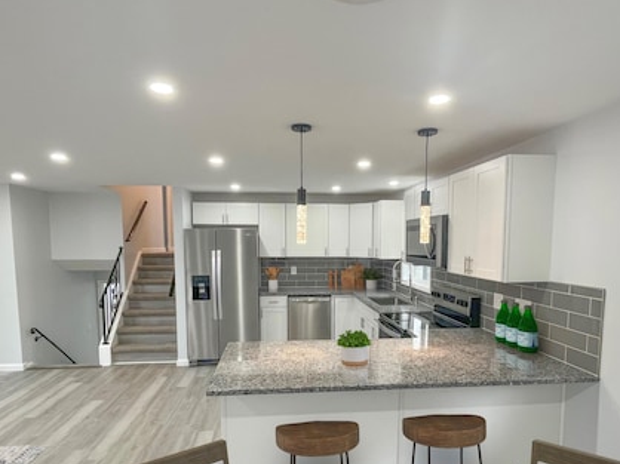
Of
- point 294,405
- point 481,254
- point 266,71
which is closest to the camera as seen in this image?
point 266,71

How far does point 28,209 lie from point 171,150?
3.58 meters

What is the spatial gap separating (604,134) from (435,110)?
920mm

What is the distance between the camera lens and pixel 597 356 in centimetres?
220

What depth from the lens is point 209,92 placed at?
211 centimetres

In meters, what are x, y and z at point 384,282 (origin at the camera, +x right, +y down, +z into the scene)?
(1.13, 0.79, 6.20)

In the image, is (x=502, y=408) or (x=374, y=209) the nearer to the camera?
(x=502, y=408)

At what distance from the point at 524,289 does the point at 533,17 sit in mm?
2046

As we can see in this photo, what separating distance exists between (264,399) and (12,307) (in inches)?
183

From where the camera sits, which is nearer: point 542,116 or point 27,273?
point 542,116

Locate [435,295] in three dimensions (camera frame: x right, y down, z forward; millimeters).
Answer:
(1348, 700, 4387)

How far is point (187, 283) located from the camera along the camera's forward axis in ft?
18.1

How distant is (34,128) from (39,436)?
2561mm

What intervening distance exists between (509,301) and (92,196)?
599 centimetres

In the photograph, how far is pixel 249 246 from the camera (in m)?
5.59

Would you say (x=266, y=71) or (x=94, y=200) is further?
(x=94, y=200)

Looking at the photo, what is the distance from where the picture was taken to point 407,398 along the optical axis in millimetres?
2306

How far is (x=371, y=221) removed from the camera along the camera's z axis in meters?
5.98

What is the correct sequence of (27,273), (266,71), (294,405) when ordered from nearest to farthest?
1. (266,71)
2. (294,405)
3. (27,273)

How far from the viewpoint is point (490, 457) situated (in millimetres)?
2320

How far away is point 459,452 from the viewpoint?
90.7 inches

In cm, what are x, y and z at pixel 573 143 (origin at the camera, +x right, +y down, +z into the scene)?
(158, -52, 254)

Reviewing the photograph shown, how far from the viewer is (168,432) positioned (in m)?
3.49
